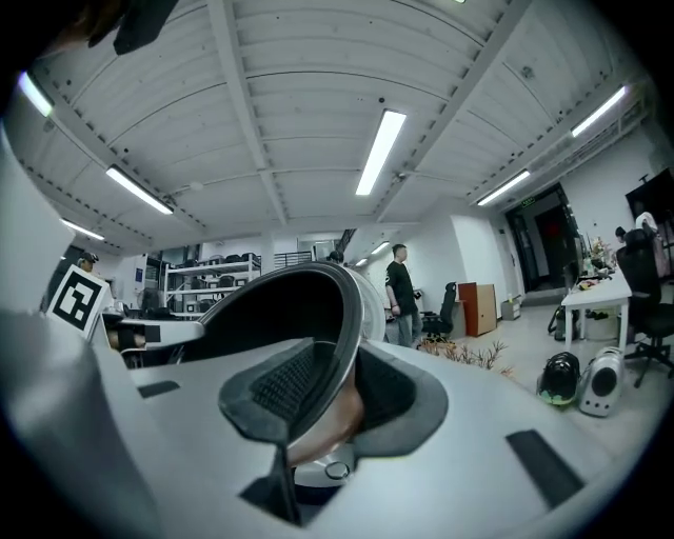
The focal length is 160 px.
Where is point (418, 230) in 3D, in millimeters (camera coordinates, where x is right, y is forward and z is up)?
(2072, 3712, 841)

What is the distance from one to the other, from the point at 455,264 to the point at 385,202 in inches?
73.12

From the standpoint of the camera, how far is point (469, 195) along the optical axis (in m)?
2.773

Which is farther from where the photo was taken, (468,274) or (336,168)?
(468,274)

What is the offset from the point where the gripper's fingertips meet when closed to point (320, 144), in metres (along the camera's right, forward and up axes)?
(-0.183, 1.522, 1.465)

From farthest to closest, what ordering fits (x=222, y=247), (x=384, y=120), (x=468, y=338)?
1. (x=222, y=247)
2. (x=468, y=338)
3. (x=384, y=120)

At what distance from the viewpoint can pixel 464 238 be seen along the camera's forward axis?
2662 millimetres

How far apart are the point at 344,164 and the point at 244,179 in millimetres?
1450

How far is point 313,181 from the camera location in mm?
2278

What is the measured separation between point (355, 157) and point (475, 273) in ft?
9.896

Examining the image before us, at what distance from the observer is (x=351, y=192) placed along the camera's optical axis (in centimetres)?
263.2

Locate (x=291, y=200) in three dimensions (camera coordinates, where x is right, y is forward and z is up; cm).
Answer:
(-81.0, 266.8, 112.0)

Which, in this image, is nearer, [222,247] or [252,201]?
[252,201]

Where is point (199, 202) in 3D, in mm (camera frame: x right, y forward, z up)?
(-2366, 2137, 1047)

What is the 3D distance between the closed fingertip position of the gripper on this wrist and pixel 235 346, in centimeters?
16.6

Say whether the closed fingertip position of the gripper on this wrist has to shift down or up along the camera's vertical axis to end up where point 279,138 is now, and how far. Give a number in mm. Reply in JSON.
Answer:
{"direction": "up", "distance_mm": 1452}

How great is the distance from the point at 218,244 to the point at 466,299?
7.482 metres

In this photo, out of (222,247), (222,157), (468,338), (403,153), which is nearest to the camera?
(222,157)

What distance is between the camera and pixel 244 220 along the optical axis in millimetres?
3009

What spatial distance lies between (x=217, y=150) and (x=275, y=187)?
0.966m

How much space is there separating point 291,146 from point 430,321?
10.995ft

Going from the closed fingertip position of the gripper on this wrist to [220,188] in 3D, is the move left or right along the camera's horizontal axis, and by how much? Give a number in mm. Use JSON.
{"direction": "left", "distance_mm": 1783}

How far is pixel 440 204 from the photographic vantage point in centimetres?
292.7

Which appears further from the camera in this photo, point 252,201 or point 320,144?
point 252,201

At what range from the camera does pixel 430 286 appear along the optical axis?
3.445m

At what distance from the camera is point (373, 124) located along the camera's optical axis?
4.584 feet

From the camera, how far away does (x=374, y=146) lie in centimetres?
129.0
